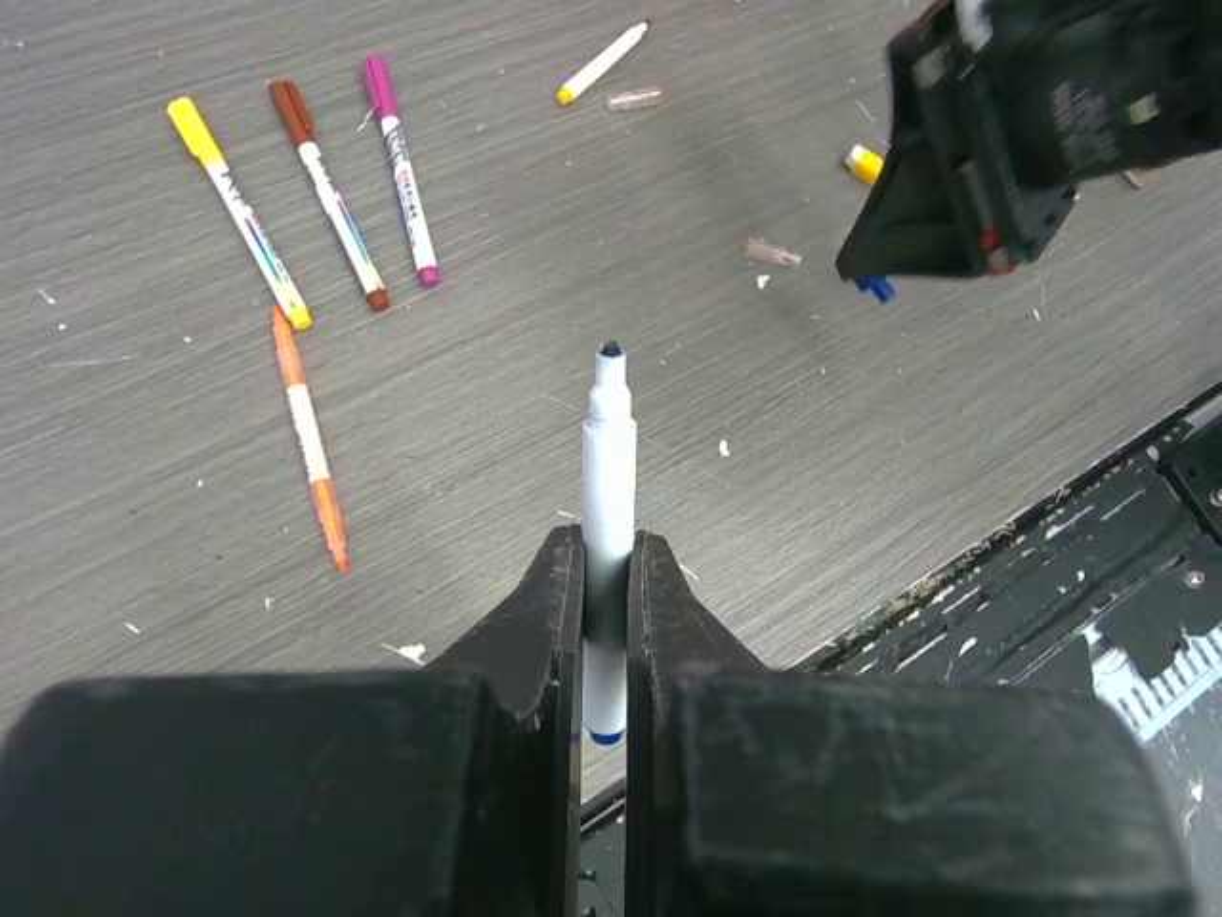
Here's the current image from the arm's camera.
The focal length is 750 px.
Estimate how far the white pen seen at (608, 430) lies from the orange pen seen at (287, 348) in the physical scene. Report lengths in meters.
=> 0.296m.
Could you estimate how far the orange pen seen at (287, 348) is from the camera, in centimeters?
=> 36.5cm.
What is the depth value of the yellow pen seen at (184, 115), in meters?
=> 0.380m.
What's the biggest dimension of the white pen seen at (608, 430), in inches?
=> 2.4in.
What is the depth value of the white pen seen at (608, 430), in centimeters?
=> 12.0cm.
